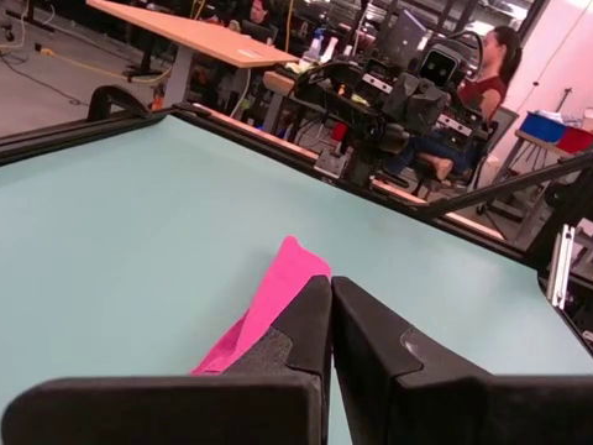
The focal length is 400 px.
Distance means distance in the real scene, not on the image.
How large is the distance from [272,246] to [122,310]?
0.21 metres

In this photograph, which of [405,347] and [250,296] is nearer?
[405,347]

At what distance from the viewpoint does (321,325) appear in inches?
2.96

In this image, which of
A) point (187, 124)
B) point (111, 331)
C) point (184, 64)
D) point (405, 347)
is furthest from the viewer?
point (184, 64)

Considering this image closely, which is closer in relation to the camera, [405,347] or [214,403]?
[214,403]

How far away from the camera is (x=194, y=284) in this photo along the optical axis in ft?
1.17

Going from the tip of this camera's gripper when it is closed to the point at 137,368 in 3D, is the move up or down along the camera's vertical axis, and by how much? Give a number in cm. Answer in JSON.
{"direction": "down", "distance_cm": 7.6}

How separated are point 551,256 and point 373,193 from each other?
357mm

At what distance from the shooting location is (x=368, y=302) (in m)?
0.09

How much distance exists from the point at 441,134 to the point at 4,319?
0.55 m

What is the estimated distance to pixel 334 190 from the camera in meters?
0.74

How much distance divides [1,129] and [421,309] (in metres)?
2.48

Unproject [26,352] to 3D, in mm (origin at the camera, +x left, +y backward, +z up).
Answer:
(165, -239, -79)

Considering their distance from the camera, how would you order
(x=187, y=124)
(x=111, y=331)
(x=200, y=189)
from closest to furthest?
(x=111, y=331) → (x=200, y=189) → (x=187, y=124)

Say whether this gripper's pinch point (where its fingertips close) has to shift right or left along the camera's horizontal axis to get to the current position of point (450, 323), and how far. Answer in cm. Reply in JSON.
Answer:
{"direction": "right", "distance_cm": 17.3}

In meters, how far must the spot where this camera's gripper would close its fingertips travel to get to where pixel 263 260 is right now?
0.33

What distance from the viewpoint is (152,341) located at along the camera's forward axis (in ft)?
0.93

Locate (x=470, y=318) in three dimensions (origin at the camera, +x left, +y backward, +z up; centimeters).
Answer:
(-21.8, -50.1, -12.0)

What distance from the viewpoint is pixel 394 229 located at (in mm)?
686

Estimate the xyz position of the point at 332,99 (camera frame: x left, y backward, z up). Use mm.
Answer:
(-55, -610, 187)

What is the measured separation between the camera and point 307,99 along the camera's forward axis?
62.6cm

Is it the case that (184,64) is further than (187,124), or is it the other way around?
(184,64)

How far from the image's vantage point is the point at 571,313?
753 millimetres

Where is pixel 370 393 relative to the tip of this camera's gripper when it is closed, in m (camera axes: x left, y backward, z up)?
(-0.004, 0.040, -0.010)

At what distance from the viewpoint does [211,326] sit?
0.32 meters

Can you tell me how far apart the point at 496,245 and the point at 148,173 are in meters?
0.65

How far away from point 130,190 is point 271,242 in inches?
6.84
